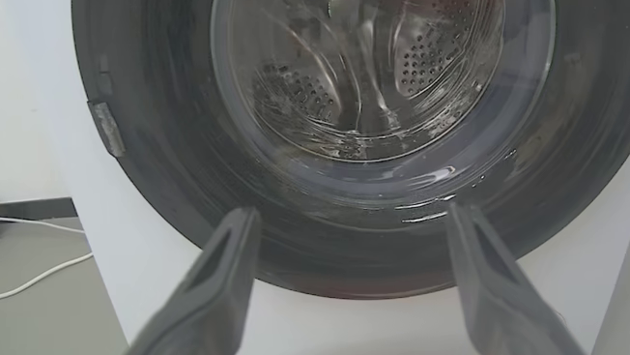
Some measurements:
Please report how much more distance separates the camera from point (22, 169) than from point (125, 7). Use inches. A rough figure will do. Spell it out. -> Twenty-nine inches.
Depth check: which is nearer the camera, point (96, 111) or point (587, 306)? -> Point (96, 111).
If I drew a straight line from point (22, 169) to point (587, 306), how long would it be, in inches? A rough figure will do. Spell it out. -> Forty-five inches.
How far does point (461, 16) lie from the point of view of this shot, in inches? A rough figure will do. Spell it out. -> Seventeen inches.
I want to know how far point (120, 73) is from the camera. Use inches. A rough figure will do. Spell it out. -> Fifteen inches.
Determine the distance from point (96, 111) to point (461, 16). Use inches. A rough figure will do. Spell it out. -> Thirteen inches.
Where along the depth axis is point (451, 88), counting from the camera, in inches? A rough figure will do. Spell it out. -> Nineteen inches.
